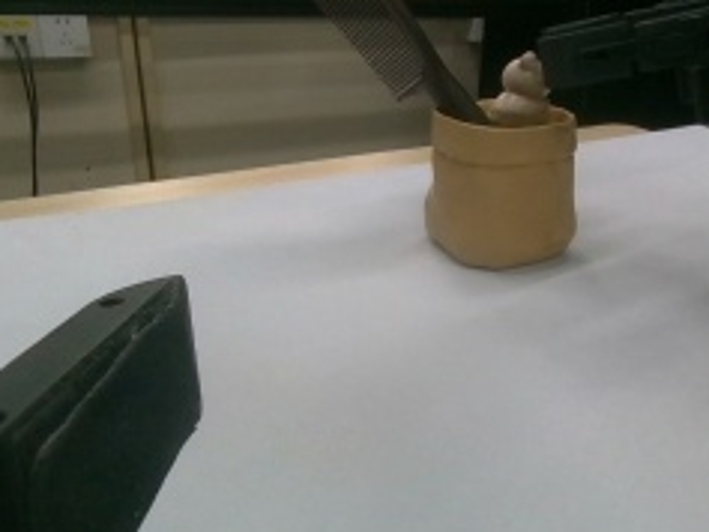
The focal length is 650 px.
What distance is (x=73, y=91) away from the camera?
4.531ft

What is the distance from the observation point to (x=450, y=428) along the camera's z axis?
0.230 m

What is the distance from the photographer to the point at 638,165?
0.511 m

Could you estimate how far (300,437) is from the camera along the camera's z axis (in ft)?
0.747

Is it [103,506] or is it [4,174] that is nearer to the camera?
[103,506]

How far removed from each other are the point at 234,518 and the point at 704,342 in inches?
8.42

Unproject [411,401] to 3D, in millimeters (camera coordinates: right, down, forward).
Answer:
(22, 51, 244)

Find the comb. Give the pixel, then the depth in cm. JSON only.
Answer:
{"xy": [357, 1], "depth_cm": 32.1}

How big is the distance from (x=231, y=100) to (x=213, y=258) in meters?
1.279

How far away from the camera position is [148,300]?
8.9cm

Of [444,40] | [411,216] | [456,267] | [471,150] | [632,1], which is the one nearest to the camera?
[471,150]

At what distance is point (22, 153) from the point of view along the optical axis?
1384mm

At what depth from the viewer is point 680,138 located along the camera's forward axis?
1.931ft

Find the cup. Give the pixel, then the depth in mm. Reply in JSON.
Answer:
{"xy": [507, 186], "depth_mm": 318}

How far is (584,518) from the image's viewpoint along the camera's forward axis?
0.631 feet

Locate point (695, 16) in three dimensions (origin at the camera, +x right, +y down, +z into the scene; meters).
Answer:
(0.142, -0.104, 0.254)

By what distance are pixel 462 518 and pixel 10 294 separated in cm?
23.3

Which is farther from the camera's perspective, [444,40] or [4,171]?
[444,40]

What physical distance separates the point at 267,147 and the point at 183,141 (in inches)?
7.97
